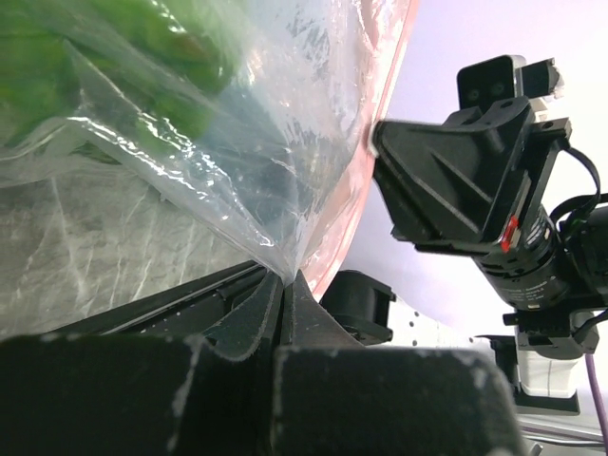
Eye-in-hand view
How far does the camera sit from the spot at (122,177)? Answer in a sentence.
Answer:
Seen from the camera, the spot at (122,177) lies at a depth of 23.6 cm.
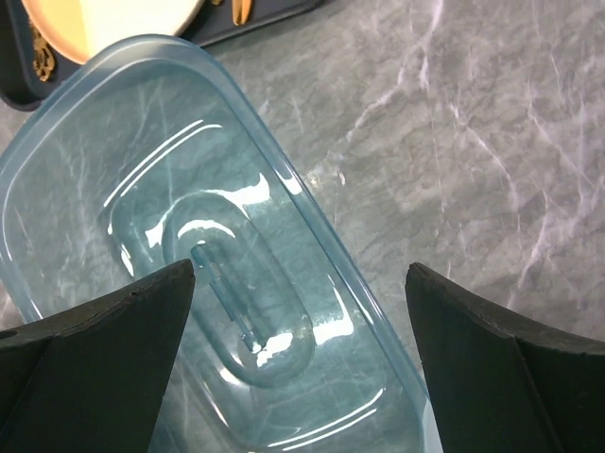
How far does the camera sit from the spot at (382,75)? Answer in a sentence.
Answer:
Seen from the camera, the spot at (382,75) lies at a depth of 26.4 cm.
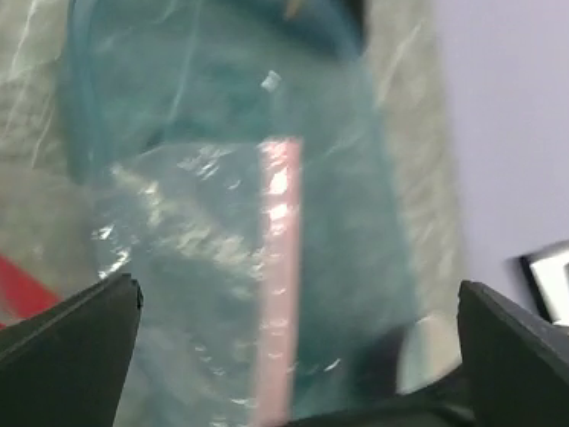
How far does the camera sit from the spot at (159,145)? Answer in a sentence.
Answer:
Seen from the camera, the spot at (159,145) lies at a depth of 40.9 cm.
